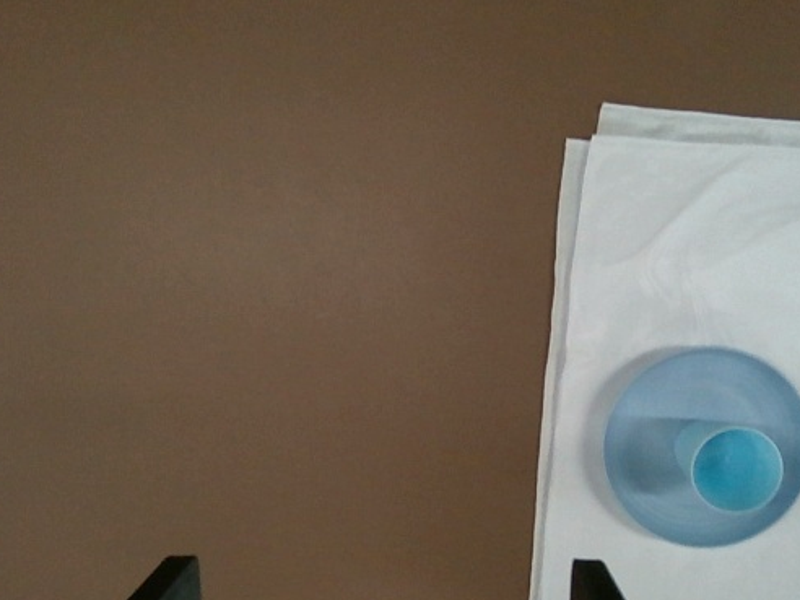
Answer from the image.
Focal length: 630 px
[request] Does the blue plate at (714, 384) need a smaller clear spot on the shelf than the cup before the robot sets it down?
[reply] no
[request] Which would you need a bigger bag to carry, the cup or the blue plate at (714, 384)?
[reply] the blue plate
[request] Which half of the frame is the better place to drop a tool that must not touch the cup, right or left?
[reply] left
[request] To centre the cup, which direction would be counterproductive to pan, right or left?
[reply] left
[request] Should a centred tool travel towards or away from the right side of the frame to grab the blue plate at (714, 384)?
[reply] towards
